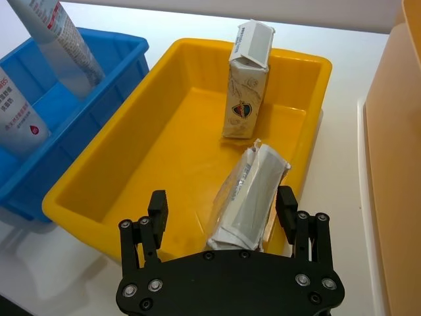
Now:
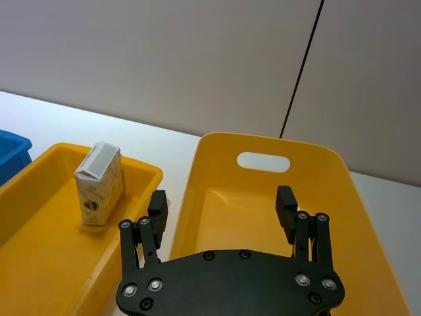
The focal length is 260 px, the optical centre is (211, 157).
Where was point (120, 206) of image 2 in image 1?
[262, 116]
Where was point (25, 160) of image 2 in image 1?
[144, 66]
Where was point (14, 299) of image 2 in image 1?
[171, 219]
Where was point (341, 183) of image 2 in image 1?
out of view
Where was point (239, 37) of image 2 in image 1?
out of view
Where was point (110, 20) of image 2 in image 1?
out of view
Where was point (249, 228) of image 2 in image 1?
out of view
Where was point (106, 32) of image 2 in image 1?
out of view
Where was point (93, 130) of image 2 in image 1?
[199, 34]
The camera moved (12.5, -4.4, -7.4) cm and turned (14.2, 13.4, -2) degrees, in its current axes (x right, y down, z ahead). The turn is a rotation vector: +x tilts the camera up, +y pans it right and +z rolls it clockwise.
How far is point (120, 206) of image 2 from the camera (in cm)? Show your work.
Same point in image 1: (262, 116)
Lens distortion: small
With the camera's turn undone = (262, 116) rotated by (-14.2, -13.4, 2) degrees = (200, 182)
Parallax in x = 200 − 120 = 80 px
Pixels from centre = 200 − 211 = -11 px
Depth = (focal length × move right − pixels from centre × move ahead) ÷ parallax = (260 × 12.5 − (-11) × (-7.4)) ÷ 80 = (3250 − 81.4) ÷ 80 = 3168.6 ÷ 80 = 39.6 cm
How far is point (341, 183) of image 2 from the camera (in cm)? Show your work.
Same point in image 1: out of view, so can't triangulate
Estimated depth ≈ 34.6 cm
